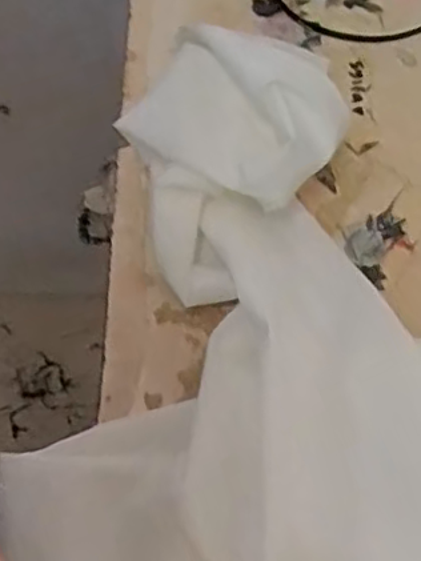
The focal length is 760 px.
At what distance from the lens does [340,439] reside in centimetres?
33.9

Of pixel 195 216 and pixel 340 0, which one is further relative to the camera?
pixel 340 0

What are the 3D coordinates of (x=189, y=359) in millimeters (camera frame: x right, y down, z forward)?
(-10, 40, 390)

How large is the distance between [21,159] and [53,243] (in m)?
0.206

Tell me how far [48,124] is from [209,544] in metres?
0.706

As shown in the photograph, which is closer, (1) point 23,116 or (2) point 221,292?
(2) point 221,292

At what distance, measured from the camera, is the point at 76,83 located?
0.867 m

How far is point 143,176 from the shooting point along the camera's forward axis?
435 millimetres

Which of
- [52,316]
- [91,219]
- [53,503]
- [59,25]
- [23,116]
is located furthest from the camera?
[52,316]

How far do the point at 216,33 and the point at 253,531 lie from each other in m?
0.247

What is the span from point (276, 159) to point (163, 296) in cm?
9.4

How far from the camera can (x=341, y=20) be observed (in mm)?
493

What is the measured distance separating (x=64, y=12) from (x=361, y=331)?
546mm

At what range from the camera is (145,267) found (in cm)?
40.8

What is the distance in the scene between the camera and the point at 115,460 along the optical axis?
35.0cm

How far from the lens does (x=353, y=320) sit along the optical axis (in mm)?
363

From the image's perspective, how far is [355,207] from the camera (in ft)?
1.415

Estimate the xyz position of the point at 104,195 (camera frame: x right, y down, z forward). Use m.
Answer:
(-0.064, -0.051, 0.460)

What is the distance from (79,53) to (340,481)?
24.56 inches

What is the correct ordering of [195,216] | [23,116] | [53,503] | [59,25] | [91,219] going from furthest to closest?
[23,116]
[59,25]
[91,219]
[195,216]
[53,503]

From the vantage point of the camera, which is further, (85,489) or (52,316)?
(52,316)

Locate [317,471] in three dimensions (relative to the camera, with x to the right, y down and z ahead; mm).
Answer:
(47, 84, 332)

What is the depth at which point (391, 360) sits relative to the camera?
35.9cm
